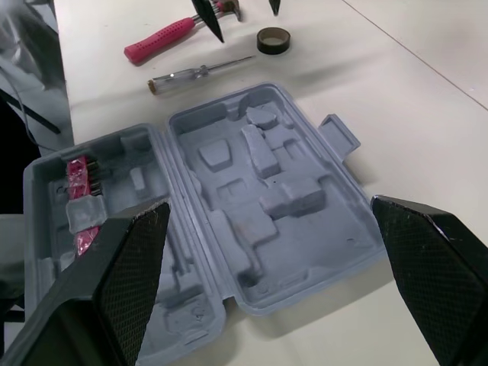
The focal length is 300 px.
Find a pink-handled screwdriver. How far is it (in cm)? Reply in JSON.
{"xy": [141, 49], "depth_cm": 36.4}
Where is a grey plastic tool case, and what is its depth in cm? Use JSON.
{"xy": [273, 223], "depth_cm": 22.8}
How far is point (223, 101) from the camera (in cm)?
29.2
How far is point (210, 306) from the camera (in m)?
0.19
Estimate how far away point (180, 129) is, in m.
0.29
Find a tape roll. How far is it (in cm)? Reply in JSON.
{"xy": [273, 40], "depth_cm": 37.8}
